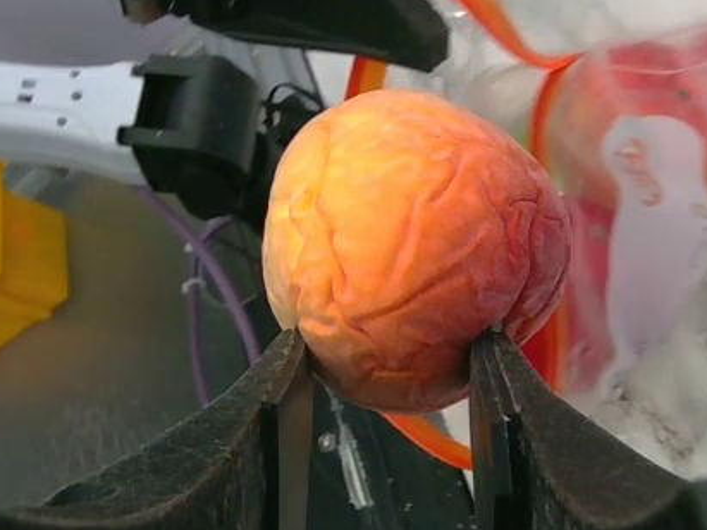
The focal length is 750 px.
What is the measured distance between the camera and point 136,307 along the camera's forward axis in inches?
25.62

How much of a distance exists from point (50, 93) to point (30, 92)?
1.2 cm

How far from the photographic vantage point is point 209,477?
0.078m

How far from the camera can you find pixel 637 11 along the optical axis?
1.464 feet

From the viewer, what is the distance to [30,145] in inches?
18.54

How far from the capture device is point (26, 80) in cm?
46.6

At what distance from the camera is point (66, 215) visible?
778 millimetres

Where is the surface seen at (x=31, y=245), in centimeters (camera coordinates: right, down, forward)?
(-29.2, -1.8, 71.5)

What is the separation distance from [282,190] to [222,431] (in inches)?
2.26

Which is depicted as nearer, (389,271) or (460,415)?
(389,271)

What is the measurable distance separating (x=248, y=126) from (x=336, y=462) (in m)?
0.216

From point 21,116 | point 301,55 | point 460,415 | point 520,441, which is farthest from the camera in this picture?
point 301,55

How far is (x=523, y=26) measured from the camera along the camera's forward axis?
499 millimetres

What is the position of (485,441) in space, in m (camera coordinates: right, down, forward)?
(0.016, 0.021, 0.088)

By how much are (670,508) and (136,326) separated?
63.8 cm

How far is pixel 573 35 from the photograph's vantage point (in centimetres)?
47.0

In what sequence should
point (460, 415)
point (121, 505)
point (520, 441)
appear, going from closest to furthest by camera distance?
point (121, 505), point (520, 441), point (460, 415)

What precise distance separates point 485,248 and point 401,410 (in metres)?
0.035

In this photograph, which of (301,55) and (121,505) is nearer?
(121,505)

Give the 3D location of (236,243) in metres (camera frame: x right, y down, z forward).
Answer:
(-0.090, -0.017, 0.601)

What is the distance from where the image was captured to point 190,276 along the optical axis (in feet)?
2.033

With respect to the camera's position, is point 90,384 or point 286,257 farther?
point 90,384

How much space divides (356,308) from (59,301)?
2.151 ft
